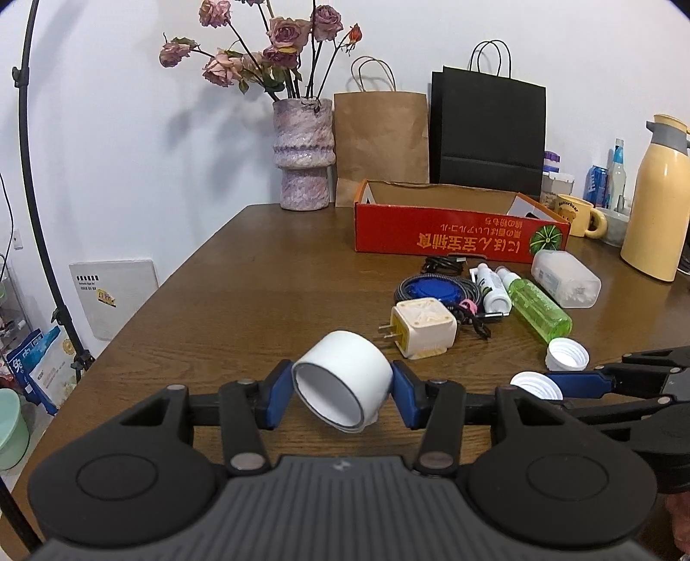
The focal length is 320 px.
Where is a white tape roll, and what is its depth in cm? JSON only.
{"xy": [343, 376], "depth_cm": 12.6}
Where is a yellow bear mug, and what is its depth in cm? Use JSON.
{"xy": [573, 209], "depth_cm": 55.6}
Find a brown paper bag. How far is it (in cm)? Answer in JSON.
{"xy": [379, 129], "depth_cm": 63.0}
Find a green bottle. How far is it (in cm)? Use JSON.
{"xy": [537, 308], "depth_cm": 26.9}
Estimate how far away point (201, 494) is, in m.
0.045
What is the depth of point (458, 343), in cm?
26.6
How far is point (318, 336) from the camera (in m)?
0.281
